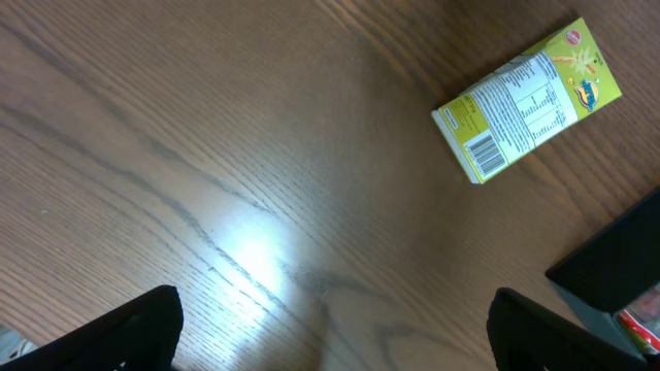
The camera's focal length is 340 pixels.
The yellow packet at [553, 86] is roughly 7.5 cm across.
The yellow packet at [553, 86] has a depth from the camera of 28.7 cm.
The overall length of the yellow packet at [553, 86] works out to 15.0 cm.
